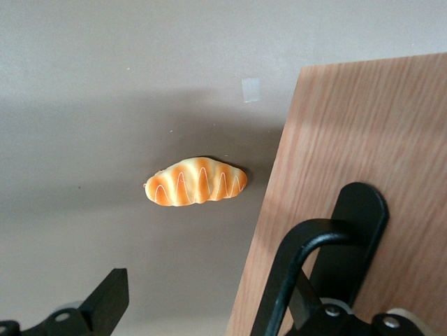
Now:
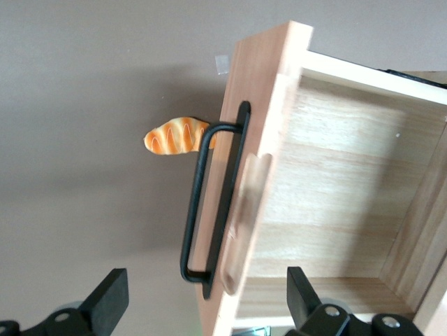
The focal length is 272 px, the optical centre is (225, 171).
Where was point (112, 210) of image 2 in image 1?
[97, 275]
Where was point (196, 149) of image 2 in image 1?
[215, 201]
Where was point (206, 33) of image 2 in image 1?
[232, 50]
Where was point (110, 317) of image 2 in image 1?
on the gripper
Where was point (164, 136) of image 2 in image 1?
[173, 183]
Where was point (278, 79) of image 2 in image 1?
out of view
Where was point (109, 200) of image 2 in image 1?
[94, 263]
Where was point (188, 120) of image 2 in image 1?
[205, 162]
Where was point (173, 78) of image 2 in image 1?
[186, 106]
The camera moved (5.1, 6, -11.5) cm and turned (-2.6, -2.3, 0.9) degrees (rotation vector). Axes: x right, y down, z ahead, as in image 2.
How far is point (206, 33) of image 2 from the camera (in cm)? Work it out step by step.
In image 1: (232, 50)
Lens distortion: small
With the camera's turn undone = (232, 50) rotated by (2.6, 2.3, -0.9) degrees = (241, 34)
Parallax in x = 241 - 206 = 35 px
Pixels from centre = 241 - 225 = 16 px
Depth = (focal length * move right - pixels from centre * move ahead) / parallax = (272 * 5.1 - 16 * (-11.5)) / 35 = (1387.2 - (-184)) / 35 = 1571.2 / 35 = 44.9 cm
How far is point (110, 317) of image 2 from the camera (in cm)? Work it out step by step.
In image 1: it moves with the camera, so can't triangulate
Estimated depth: about 12.4 cm
